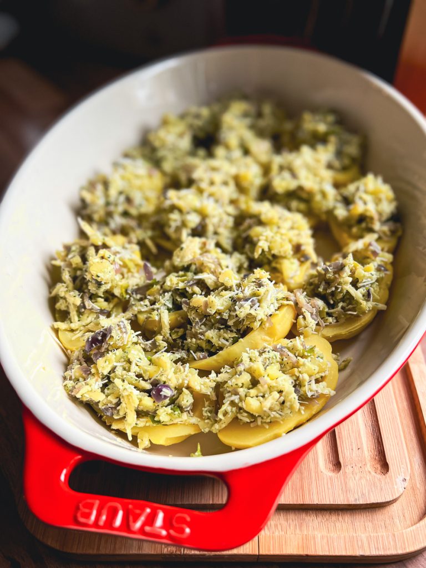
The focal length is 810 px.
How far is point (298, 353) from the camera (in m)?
0.412
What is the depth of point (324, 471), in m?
0.415
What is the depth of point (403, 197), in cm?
50.4
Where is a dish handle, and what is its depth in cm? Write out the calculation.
Pixel: (147, 515)
Opposite edges: (25, 482), (273, 510)
Apparent size = √((273 - 25)² + (510 - 482)²) = 250 px
Actual size ≈ 11.3 cm
Depth = focal length × actual size / apparent size = 810 × 11.3 / 250 = 36.6 cm
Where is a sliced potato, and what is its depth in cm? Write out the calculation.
Pixel: (287, 424)
Opposite edges: (238, 448), (336, 364)
Apparent size = √((336 - 238)² + (448 - 364)²) = 129 px
Actual size ≈ 6.4 cm
Depth = focal length × actual size / apparent size = 810 × 6.4 / 129 = 40.2 cm
